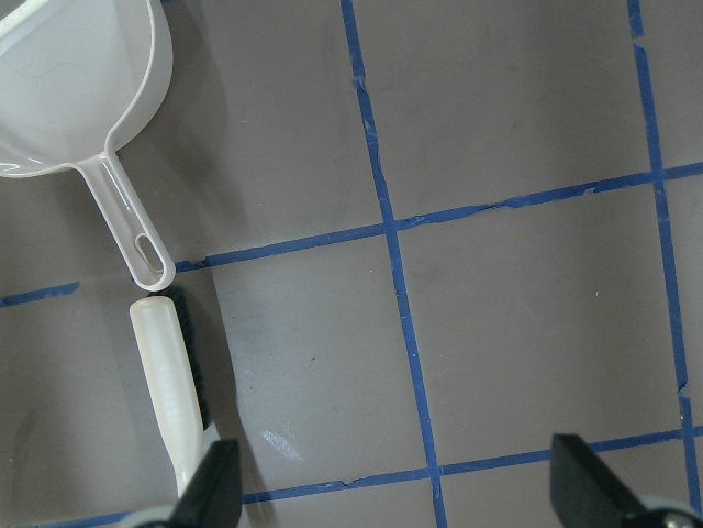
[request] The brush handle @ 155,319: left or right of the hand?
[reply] left
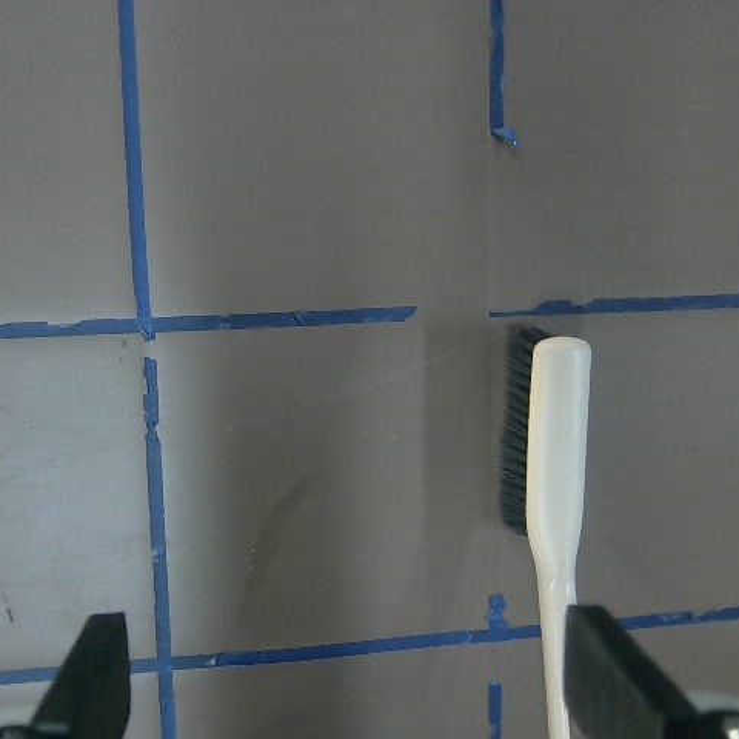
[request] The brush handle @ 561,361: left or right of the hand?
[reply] right
